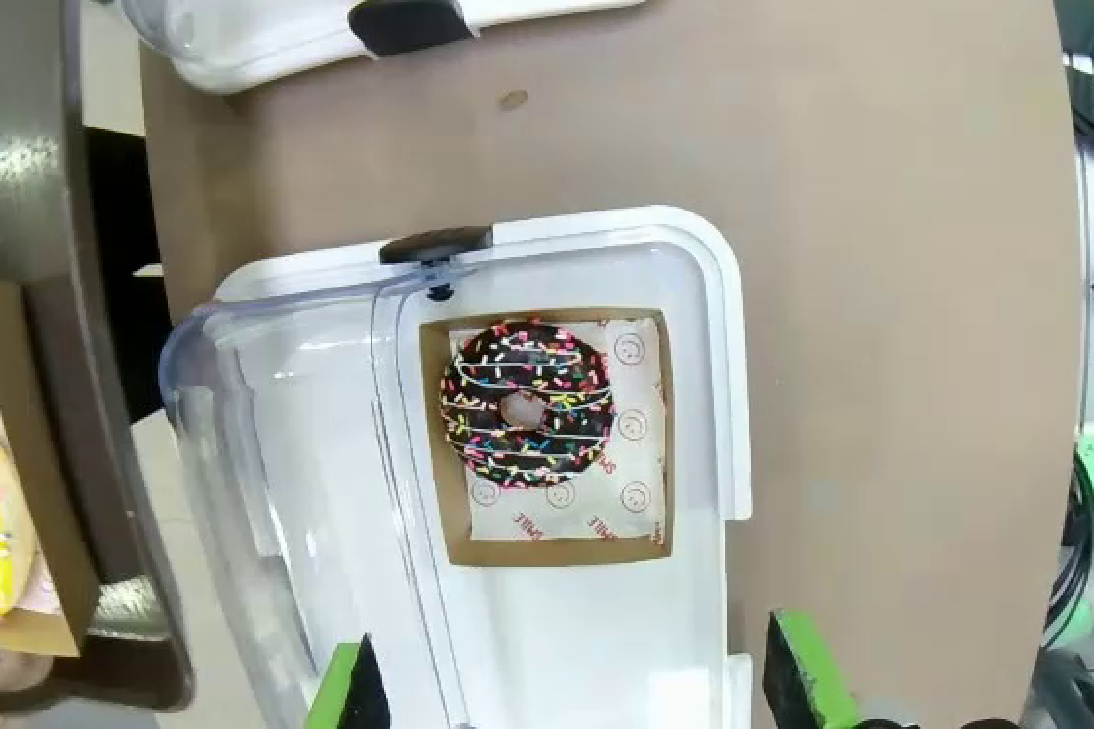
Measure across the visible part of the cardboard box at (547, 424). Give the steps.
True size ≈ 14.7 cm
Edge pixels: (543, 311), (553, 567)
Size in pixels = √((553 - 543)² + (567 - 311)²) = 256 px
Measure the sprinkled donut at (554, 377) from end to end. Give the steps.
True size ≈ 9.1 cm
Edge pixels: (441, 404), (613, 404)
Size in pixels = 613 - 441 = 172 px
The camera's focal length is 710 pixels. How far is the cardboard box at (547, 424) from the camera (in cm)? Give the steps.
Depth = focal length × true size / size in pixels = 710 × 14.7 / 256 = 40.8 cm
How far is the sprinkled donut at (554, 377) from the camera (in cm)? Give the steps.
Depth = focal length × true size / size in pixels = 710 × 9.1 / 172 = 37.6 cm
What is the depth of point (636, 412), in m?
0.385
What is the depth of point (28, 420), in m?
0.198
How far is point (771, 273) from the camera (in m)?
0.380
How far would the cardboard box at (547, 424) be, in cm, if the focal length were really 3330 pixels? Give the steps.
Depth = focal length × true size / size in pixels = 3330 × 14.7 / 256 = 191.2 cm
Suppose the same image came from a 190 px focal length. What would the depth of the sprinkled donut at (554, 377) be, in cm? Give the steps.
Depth = focal length × true size / size in pixels = 190 × 9.1 / 172 = 10.1 cm
